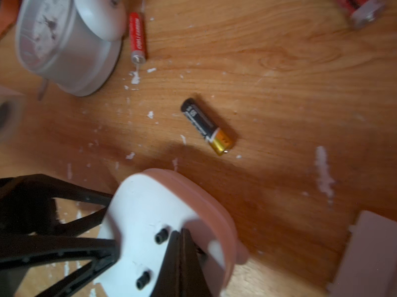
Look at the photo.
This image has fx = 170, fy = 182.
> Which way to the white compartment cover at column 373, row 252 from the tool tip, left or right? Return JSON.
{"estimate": "right"}
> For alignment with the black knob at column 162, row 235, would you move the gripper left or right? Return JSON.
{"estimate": "left"}
